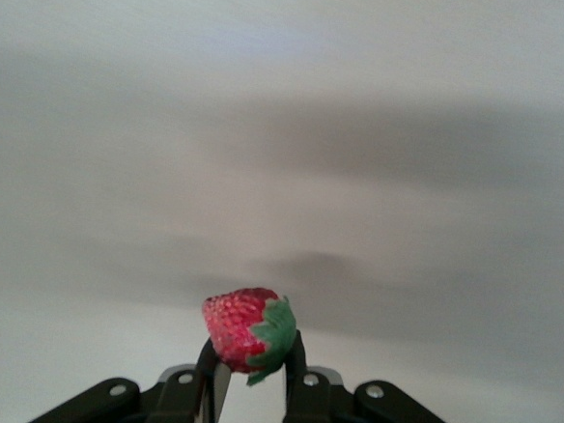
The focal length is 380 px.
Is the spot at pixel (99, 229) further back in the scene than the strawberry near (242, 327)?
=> Yep.
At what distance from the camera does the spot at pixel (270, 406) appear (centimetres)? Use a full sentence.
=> The range from the camera to the spot at pixel (270, 406) is 23.7 centimetres.
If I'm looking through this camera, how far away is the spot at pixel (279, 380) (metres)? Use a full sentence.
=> The spot at pixel (279, 380) sits 0.229 metres from the camera.
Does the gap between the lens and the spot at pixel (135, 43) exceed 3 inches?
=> Yep.
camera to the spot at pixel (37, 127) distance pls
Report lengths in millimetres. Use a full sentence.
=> The spot at pixel (37, 127) sits 180 millimetres from the camera.
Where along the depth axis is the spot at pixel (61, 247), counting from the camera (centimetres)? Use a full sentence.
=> The spot at pixel (61, 247) sits 20.6 centimetres from the camera.
